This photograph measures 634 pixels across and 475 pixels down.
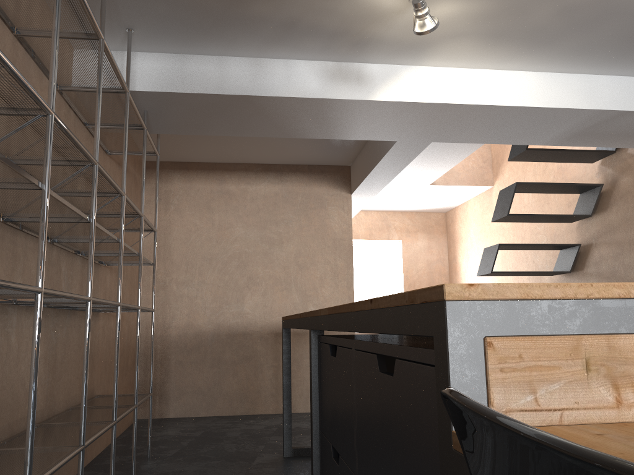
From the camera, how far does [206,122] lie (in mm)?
3749

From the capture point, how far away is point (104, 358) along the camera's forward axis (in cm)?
399

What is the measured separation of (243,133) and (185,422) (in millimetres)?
2770

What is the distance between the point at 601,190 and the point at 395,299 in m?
4.50

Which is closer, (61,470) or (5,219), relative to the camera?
(5,219)

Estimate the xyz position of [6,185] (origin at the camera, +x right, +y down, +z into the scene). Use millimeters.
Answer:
(-964, -157, 1704)

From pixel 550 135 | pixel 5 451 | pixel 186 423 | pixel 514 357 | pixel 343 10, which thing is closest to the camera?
pixel 514 357

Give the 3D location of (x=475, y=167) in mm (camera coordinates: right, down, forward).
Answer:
(2017, -882, 7002)

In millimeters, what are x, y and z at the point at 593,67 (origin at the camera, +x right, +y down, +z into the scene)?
(1794, -1096, 3563)

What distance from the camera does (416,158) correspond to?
226 inches

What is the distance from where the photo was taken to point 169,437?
437 centimetres

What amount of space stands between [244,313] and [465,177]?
3.33 meters

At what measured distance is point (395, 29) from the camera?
3066mm

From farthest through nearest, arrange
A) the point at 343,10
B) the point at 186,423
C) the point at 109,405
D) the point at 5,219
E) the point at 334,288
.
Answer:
the point at 334,288 → the point at 186,423 → the point at 109,405 → the point at 343,10 → the point at 5,219

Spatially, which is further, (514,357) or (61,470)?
(61,470)

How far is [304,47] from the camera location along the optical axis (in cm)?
325

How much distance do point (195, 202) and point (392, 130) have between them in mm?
2519

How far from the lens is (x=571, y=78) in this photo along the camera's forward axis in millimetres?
3636

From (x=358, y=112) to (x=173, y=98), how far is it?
1.18 m

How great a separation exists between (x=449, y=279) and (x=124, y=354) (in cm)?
527

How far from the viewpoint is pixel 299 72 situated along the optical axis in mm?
3381

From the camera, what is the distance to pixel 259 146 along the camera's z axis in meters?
5.27

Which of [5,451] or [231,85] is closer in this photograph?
[5,451]
